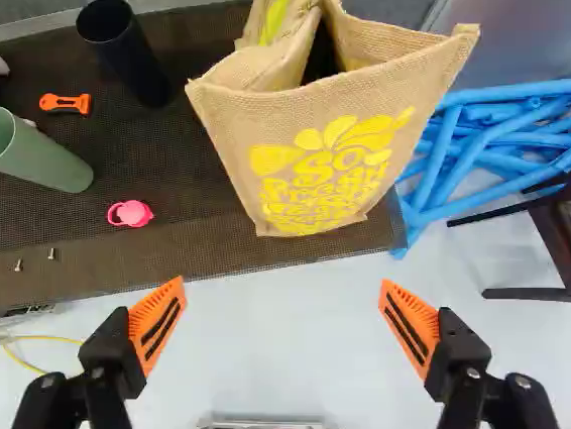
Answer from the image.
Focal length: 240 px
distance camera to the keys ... not in frame
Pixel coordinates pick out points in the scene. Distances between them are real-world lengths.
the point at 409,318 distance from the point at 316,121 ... 0.152 m
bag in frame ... true
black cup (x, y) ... 122,49
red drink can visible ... false
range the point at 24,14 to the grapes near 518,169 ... can't see any grapes
